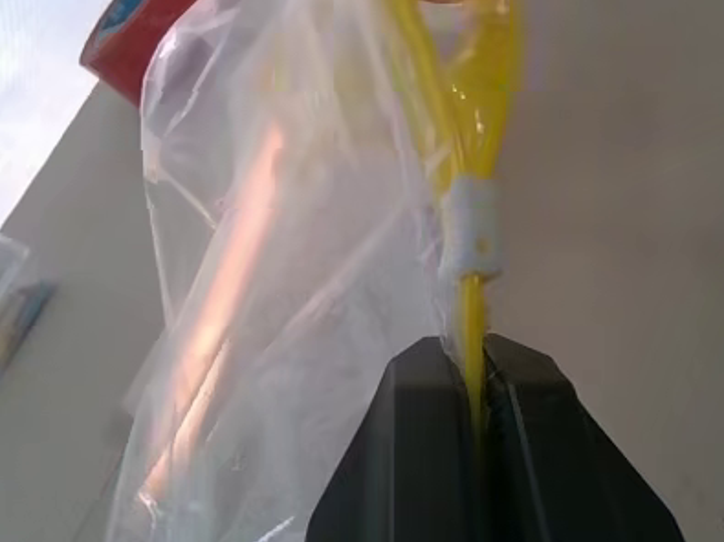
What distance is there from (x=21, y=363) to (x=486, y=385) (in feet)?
1.249

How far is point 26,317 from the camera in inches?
16.27

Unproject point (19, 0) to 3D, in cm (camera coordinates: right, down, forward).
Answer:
(-34.9, -27.5, 76.5)

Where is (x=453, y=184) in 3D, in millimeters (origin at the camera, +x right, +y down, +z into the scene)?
(11, -10, 89)

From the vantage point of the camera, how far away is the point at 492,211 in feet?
0.286

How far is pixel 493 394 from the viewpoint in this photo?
0.079 metres

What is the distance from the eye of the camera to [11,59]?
0.773 meters

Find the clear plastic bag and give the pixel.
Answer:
[292,224]

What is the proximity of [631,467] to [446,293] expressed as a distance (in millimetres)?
29

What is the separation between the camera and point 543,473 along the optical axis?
67mm

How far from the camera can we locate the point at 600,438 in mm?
71

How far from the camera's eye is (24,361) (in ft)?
1.321

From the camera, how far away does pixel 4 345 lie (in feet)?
1.338
